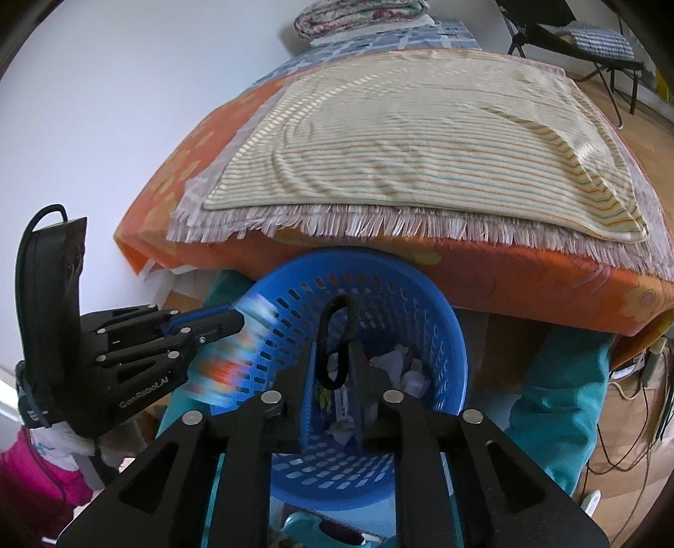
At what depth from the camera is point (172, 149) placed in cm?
72.2

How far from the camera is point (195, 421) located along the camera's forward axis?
6.2 cm

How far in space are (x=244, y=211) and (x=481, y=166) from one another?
0.789 feet

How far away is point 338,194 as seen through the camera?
21.6 centimetres

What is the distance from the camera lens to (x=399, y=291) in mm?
257

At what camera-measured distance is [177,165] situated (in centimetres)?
55.3

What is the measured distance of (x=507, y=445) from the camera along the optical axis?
0.05 m

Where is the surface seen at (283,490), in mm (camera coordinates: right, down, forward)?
(-41, 176, 161)

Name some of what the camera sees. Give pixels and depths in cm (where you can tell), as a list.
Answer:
- blue perforated basket (405, 321)
- wrapper (228, 363): 26.1 cm
- orange flowered sheet (525, 278): 16.1 cm

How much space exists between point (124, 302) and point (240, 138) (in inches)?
26.79

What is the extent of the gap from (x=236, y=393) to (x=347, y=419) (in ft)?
0.60

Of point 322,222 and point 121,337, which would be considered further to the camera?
point 322,222

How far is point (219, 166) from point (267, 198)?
0.592 ft

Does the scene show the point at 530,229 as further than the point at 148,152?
No

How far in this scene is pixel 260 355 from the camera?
1.021 feet

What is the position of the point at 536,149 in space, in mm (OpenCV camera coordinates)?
(197, -125, 166)

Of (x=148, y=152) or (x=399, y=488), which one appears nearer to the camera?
(x=399, y=488)

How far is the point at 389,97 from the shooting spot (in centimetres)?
28.4
